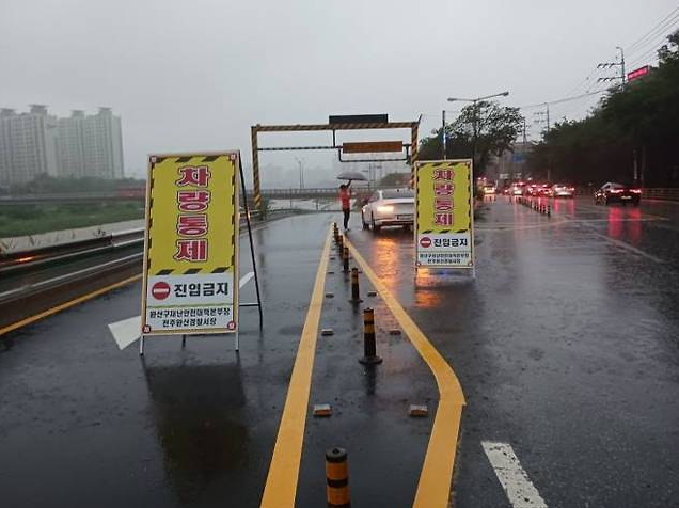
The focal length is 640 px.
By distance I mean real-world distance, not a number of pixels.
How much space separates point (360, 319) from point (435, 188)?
4.52 meters

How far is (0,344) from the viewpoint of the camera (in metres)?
7.14

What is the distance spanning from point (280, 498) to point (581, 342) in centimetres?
425

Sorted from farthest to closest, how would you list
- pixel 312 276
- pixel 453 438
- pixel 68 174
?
pixel 68 174
pixel 312 276
pixel 453 438

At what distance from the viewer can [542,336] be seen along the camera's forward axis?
6.86m

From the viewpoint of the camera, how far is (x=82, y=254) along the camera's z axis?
12.1m

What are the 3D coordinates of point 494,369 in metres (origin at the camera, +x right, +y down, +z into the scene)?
(1.39, 1.03, 5.70)

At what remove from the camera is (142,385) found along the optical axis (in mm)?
5546

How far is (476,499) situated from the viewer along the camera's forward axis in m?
3.42

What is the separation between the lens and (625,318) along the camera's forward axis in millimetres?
7679

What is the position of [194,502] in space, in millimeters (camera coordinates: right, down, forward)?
(-787, 1350, 3464)

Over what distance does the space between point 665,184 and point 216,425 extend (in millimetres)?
62876

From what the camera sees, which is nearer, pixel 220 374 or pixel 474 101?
pixel 220 374

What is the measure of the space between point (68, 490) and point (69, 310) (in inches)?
234

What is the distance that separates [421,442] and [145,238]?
3975 millimetres

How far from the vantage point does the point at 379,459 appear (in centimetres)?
391

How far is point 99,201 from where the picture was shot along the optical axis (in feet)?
49.8

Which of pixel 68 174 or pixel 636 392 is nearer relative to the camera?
pixel 636 392

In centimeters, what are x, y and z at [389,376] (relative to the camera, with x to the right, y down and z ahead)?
(43, 106, 554)

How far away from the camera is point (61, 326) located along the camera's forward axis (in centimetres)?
803

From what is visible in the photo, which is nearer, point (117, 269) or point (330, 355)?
point (330, 355)

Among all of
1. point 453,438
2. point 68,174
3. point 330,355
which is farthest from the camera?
point 68,174

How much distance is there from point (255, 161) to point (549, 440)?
29.5m
